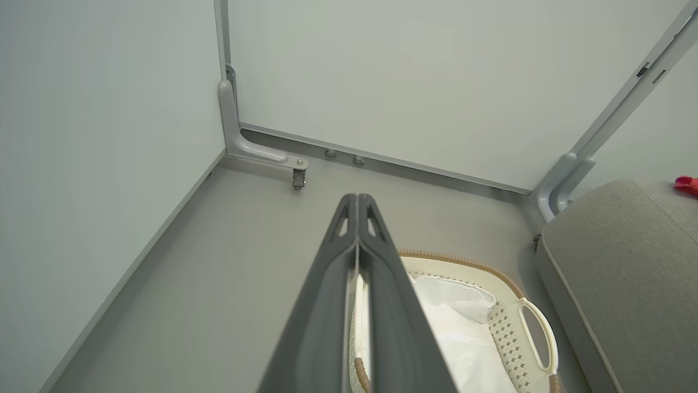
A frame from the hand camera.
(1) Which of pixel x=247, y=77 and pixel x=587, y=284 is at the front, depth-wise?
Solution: Pixel x=587, y=284
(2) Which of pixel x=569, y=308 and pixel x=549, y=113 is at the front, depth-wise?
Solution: Pixel x=569, y=308
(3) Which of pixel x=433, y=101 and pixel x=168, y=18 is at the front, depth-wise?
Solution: Pixel x=168, y=18
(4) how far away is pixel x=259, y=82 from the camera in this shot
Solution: Roughly 0.72 m
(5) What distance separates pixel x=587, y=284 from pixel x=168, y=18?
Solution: Roughly 0.89 m
